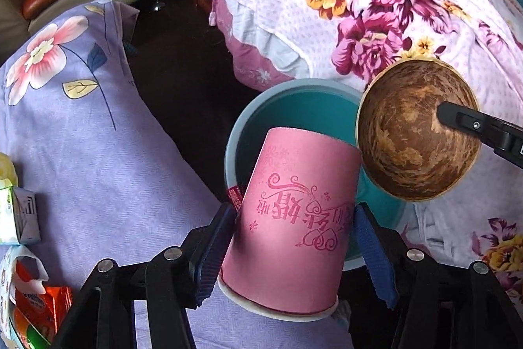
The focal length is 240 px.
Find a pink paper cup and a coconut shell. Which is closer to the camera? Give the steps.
Pink paper cup: pixel (294, 229), depth ≈ 9.6 cm
Coconut shell: pixel (414, 132), depth ≈ 17.3 cm
Depths: 9.6 < 17.3
Answer: pink paper cup
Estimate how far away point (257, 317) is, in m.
0.15
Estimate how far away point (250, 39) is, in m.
0.48
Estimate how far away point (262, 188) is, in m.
0.11
